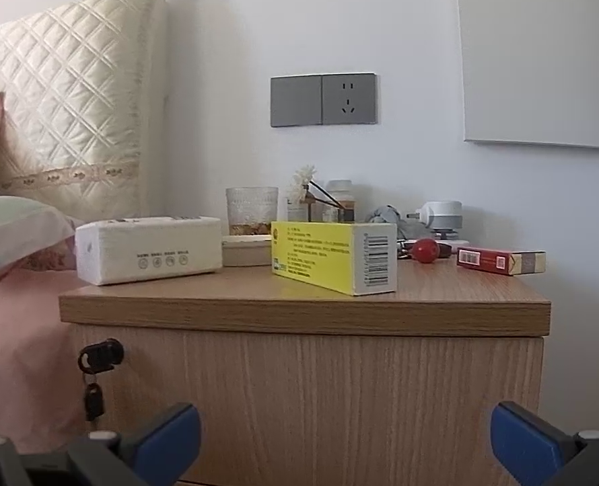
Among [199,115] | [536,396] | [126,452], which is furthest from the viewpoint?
[199,115]

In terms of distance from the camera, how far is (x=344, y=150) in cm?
80.1

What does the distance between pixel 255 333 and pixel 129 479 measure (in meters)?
0.300

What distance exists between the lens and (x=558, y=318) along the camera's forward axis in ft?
2.454

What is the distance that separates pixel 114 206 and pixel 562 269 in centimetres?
72.5

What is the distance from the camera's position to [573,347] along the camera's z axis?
29.32 inches

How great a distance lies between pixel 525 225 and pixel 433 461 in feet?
1.705

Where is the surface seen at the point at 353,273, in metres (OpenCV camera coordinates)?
(0.039, 0.022, 0.359)

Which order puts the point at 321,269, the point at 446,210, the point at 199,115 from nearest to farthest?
1. the point at 321,269
2. the point at 446,210
3. the point at 199,115

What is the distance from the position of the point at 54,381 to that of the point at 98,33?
1.848 feet

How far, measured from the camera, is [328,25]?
0.790m

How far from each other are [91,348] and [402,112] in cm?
59.7

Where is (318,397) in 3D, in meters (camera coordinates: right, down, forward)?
(0.014, 0.117, 0.366)

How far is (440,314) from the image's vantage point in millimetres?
335

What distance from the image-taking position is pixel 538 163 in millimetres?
737

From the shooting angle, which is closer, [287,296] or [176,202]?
[287,296]

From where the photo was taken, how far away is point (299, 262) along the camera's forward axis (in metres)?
0.444

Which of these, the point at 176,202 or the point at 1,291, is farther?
the point at 176,202

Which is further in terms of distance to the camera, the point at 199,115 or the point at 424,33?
the point at 199,115

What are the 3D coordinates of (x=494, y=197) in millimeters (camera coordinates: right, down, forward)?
(309, -77, 758)

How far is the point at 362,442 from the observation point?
0.361 meters

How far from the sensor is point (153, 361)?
396mm

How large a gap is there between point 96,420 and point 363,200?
0.536 m
